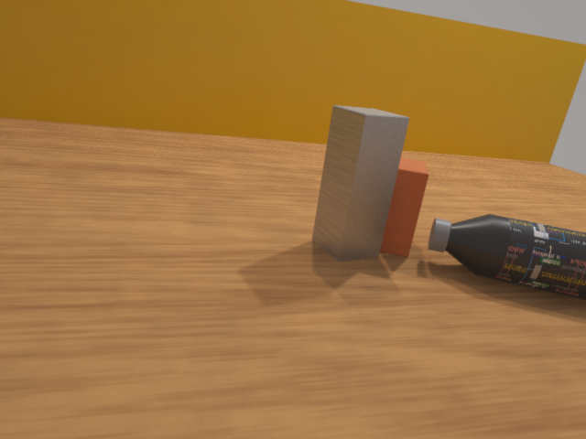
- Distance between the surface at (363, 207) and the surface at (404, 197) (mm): 48
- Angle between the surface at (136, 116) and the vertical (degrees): 0
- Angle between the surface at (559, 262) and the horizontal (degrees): 73
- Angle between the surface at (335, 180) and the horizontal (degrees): 90
